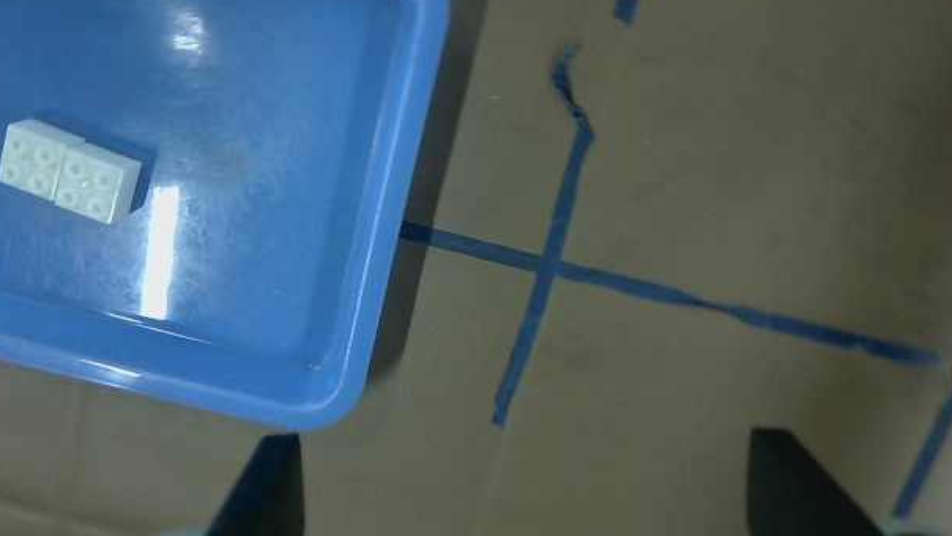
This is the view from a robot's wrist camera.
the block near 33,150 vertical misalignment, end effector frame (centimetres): up 4.9
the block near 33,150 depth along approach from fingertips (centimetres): 23.2
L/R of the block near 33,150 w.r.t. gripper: left
